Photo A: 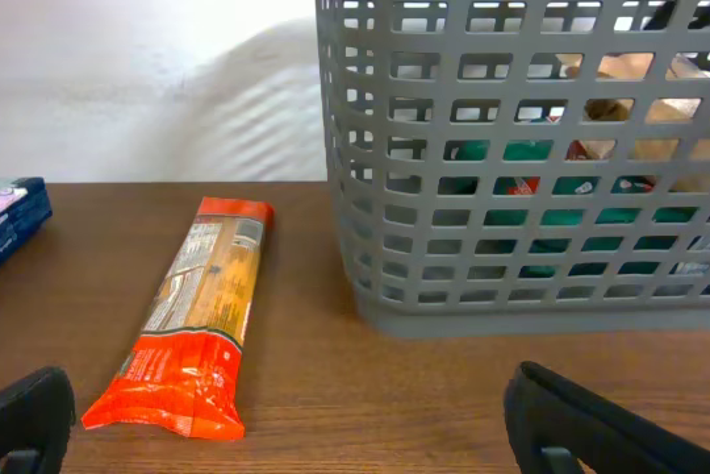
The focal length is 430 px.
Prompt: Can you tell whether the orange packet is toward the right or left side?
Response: left

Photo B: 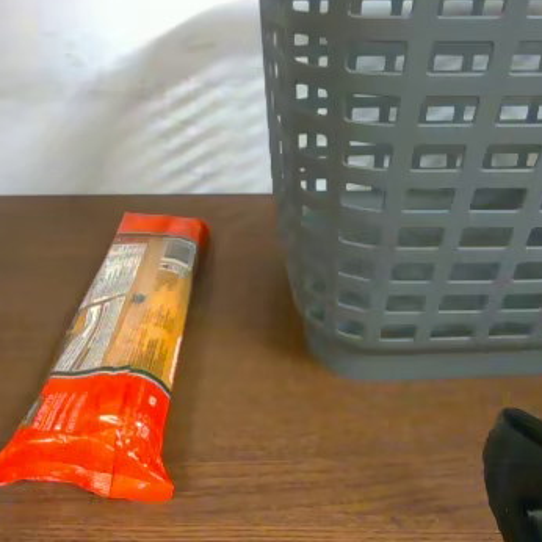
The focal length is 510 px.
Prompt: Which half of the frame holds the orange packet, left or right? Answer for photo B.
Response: left

